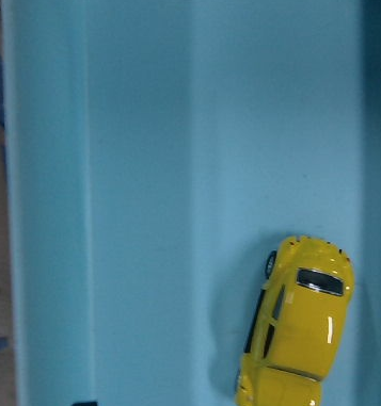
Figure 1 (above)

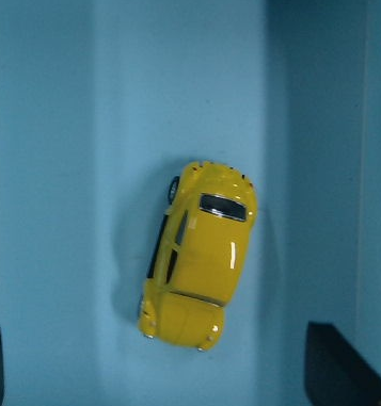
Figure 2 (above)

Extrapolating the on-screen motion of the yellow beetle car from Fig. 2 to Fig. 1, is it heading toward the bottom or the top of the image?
The bottom
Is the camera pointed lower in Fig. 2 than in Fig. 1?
Yes
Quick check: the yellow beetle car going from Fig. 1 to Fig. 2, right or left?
Left
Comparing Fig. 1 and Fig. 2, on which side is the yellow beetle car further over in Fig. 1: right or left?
Right
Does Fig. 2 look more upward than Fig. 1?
No
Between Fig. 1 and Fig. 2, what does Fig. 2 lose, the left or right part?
Left
